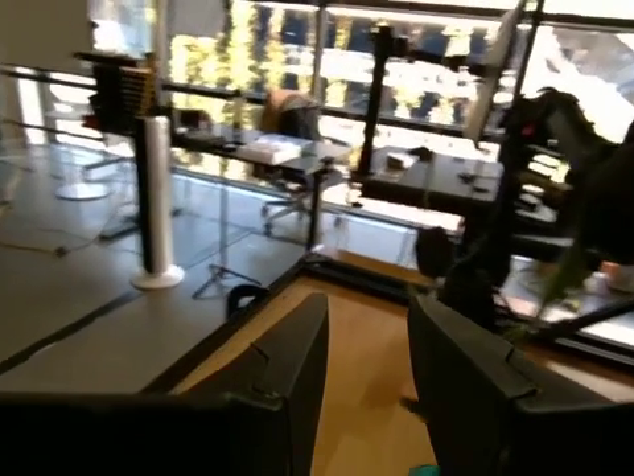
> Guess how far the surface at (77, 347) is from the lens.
About 76.5 inches from the camera.
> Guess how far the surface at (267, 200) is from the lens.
About 144.6 inches from the camera.
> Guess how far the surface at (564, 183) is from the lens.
About 15.0 inches from the camera.
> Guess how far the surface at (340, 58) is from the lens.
About 128.0 inches from the camera.
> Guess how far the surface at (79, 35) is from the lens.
About 137.8 inches from the camera.
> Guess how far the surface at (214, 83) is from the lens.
About 139.4 inches from the camera.
